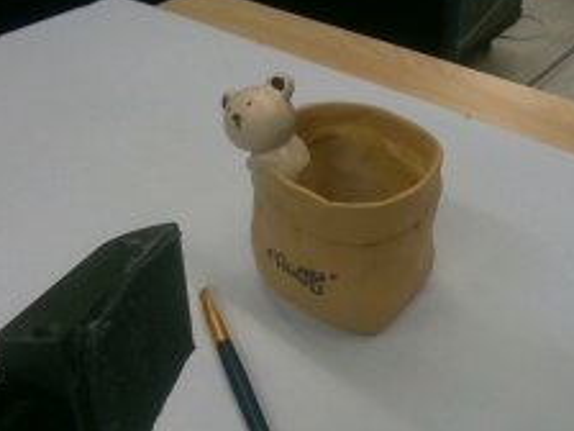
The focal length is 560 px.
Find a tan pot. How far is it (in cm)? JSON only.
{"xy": [344, 219], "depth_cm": 20.3}
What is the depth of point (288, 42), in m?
0.515
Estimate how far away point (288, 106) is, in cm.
20.7
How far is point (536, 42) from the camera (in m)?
2.058
